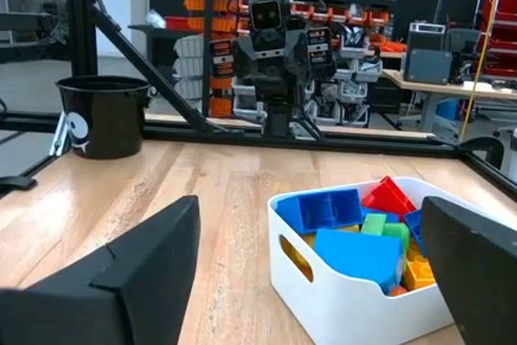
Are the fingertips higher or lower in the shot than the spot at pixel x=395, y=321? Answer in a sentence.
The fingertips are higher in the shot.
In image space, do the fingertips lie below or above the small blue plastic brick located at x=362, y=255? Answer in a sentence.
In the shot, the fingertips are above the small blue plastic brick located at x=362, y=255.
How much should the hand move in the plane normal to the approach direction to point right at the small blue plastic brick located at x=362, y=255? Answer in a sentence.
It's 0.053 m right and 0.125 m down in the gripper's frame.
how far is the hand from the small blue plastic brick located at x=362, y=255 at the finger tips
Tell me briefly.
The gap is 0.204 m.
